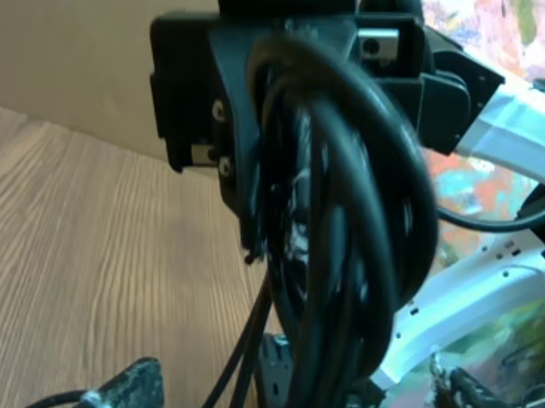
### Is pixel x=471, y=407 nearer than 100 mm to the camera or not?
yes

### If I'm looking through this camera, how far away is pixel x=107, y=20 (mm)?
776 mm

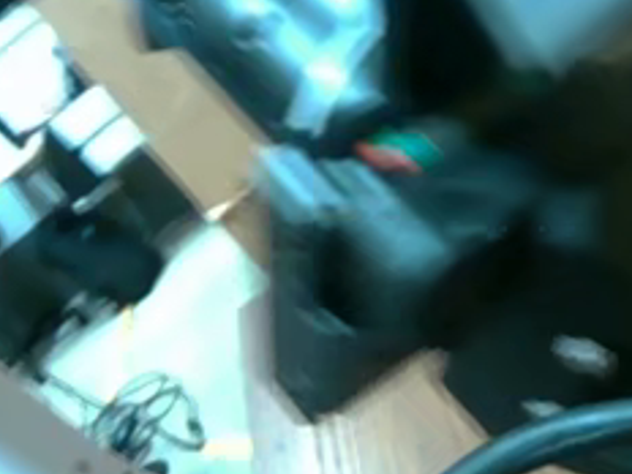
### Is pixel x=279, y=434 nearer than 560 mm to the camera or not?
no

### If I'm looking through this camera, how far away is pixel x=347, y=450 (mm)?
704 mm

